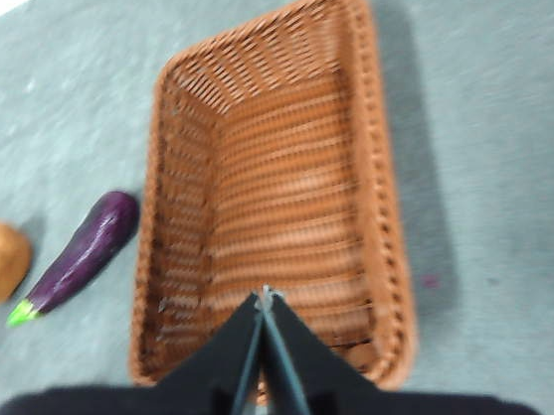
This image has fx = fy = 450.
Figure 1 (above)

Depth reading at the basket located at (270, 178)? 36.0 cm.
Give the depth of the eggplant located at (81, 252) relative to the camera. 41.6 cm.
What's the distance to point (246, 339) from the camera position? 9.6 cm.
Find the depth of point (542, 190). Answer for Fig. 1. 29.1 cm.
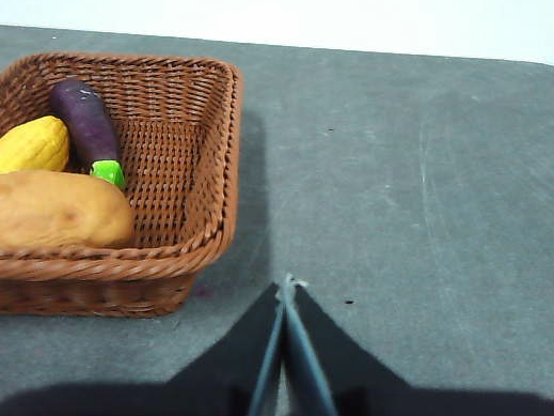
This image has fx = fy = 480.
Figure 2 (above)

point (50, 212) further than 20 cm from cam Yes.
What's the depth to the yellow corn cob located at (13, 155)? 30.4 cm.
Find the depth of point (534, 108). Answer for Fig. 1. 31.0 cm.
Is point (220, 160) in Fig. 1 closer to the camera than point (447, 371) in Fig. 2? No.
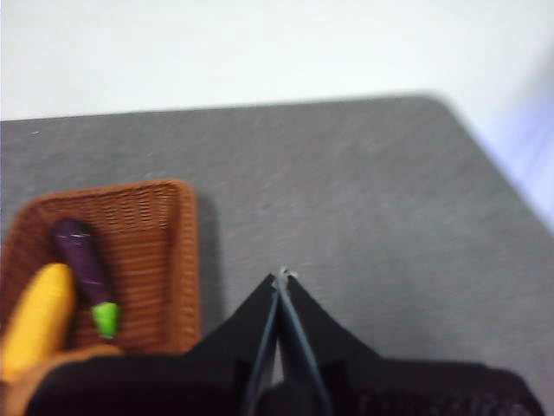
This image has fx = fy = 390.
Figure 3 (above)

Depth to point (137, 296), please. 42.1 cm.
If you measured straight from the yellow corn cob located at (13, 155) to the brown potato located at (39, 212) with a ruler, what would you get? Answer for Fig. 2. 8.6 cm.
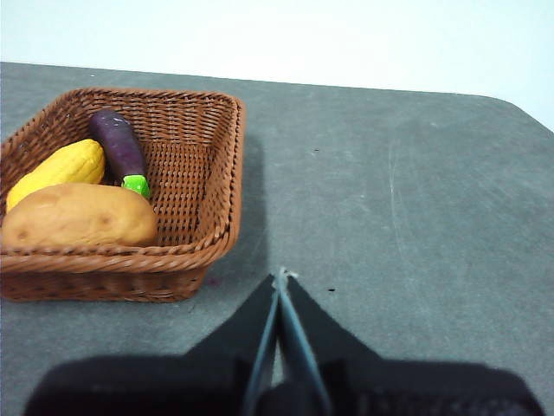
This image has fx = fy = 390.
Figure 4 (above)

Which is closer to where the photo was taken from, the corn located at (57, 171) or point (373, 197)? The corn located at (57, 171).
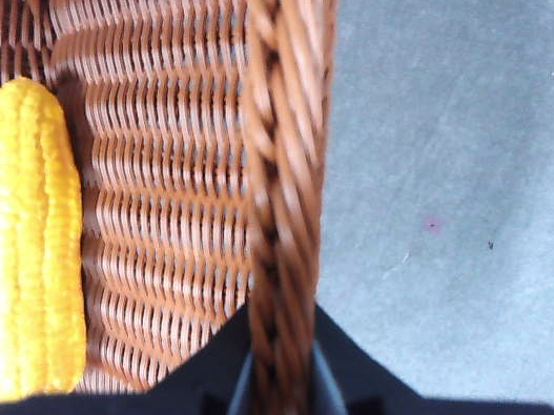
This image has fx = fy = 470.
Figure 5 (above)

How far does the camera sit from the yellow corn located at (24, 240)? 18.8 cm.
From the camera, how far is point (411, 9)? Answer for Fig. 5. 31.0 cm.
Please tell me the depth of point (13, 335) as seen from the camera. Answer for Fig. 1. 46.1 cm.
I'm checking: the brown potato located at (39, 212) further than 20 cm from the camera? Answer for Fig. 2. Yes.
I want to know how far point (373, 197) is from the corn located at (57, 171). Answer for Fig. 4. 29.0 cm.
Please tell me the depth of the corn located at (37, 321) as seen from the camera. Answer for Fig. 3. 34.7 cm.
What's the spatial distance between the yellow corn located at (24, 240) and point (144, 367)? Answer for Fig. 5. 6.9 cm.
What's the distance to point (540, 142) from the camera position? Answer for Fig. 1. 30.1 cm.
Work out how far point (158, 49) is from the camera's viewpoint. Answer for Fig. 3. 64.1 cm.
